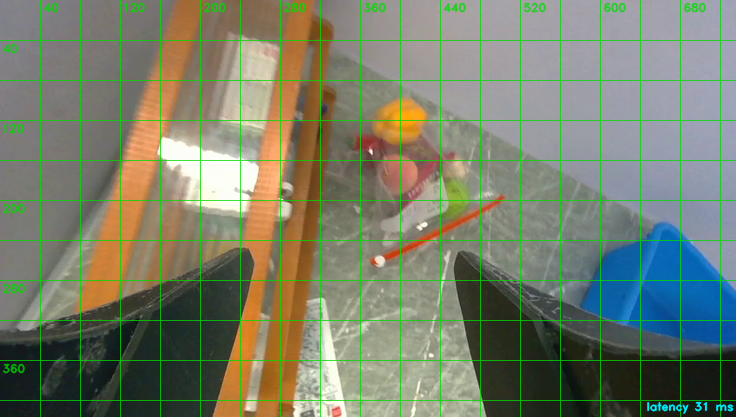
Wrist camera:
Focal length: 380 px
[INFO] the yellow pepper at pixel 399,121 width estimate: 3.4 inches
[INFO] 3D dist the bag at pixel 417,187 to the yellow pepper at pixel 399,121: 4.3 inches
